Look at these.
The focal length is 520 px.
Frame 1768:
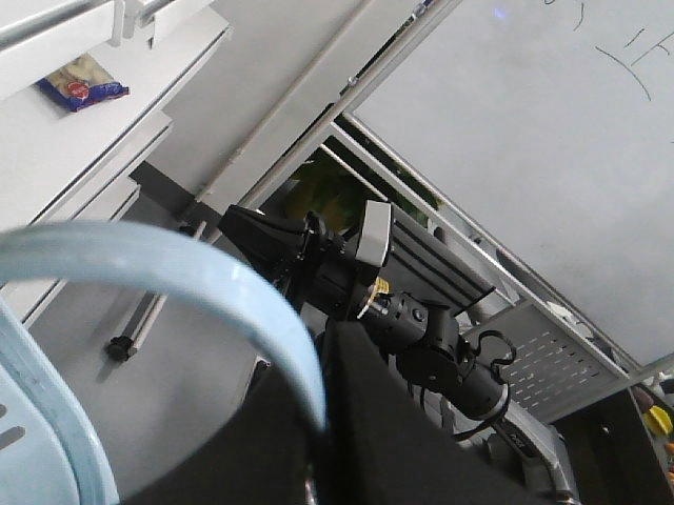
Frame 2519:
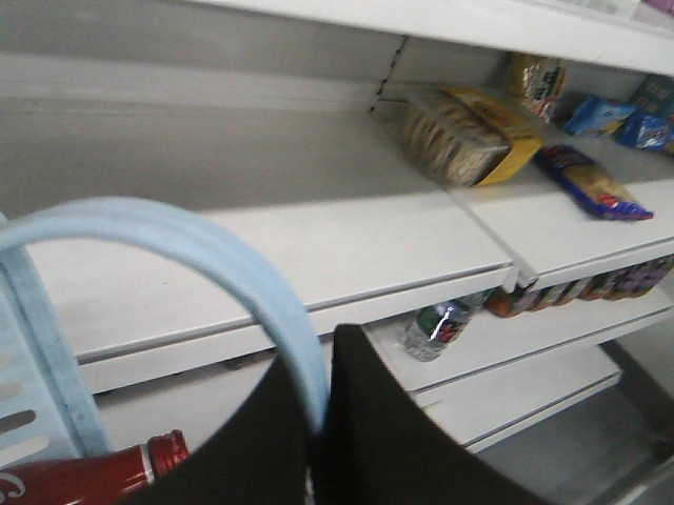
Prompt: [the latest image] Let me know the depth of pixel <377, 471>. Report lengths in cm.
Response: 6.6

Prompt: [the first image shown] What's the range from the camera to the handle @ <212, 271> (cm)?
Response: 8.0

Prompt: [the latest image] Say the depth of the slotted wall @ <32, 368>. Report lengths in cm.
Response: 24.0

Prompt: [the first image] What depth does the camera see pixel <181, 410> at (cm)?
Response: 125.2

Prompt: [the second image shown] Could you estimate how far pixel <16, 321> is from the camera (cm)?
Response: 22.9

